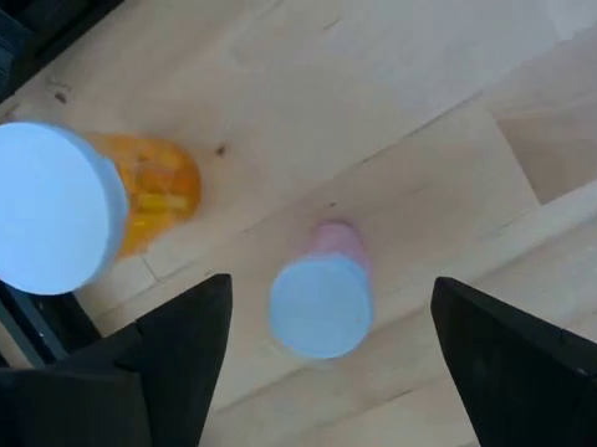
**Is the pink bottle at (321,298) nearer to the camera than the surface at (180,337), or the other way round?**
surface at (180,337)

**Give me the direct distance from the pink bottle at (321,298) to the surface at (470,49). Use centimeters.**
10.4

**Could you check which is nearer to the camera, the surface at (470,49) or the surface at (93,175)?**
surface at (93,175)

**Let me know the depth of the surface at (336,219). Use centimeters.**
15.8

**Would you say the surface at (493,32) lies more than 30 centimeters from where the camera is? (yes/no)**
no

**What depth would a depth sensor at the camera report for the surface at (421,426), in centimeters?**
17.0

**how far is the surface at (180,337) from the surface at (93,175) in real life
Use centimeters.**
5.0

